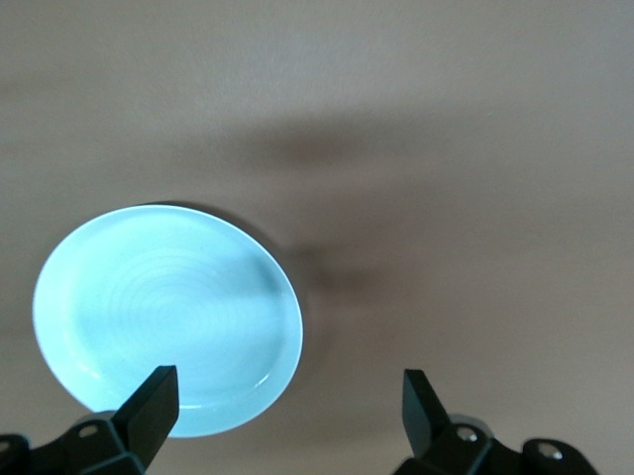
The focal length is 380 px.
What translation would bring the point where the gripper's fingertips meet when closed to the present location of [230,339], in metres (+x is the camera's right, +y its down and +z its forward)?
(-0.057, 0.017, 0.128)

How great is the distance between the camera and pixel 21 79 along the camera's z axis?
0.24 m

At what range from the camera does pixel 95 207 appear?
0.860 ft

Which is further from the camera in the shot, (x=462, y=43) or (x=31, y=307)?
(x=31, y=307)

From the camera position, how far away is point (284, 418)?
0.32 metres

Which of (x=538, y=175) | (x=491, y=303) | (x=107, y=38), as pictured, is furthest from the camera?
(x=491, y=303)

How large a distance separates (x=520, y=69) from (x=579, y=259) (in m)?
0.15

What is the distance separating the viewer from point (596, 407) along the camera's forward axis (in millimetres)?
326

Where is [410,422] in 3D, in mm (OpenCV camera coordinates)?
(32, 65, 134)

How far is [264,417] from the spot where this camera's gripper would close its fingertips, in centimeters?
18.1

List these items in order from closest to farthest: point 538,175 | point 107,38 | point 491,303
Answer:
point 107,38
point 538,175
point 491,303

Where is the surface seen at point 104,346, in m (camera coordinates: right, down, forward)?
(-0.163, 0.082, 0.289)

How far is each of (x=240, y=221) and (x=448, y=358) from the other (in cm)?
19.6

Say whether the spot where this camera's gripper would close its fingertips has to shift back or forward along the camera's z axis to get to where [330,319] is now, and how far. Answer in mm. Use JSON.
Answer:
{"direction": "forward", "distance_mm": 130}

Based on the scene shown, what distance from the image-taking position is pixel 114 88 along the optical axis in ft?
0.79

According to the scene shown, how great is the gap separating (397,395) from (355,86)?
0.791 ft

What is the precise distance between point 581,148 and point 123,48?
12.13 inches

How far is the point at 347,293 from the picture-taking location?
0.29 metres

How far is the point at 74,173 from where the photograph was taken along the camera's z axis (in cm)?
25.5

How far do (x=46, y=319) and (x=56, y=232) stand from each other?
0.06 metres

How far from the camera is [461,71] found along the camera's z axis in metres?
0.24

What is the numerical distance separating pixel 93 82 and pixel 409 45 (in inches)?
7.87

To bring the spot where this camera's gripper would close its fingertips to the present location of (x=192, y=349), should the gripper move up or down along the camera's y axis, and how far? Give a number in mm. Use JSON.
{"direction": "down", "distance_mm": 26}

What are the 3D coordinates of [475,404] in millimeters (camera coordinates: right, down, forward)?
(132, 139, 320)

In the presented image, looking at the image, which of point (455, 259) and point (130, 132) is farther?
point (455, 259)

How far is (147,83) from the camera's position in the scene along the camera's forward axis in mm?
240

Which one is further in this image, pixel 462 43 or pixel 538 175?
pixel 538 175
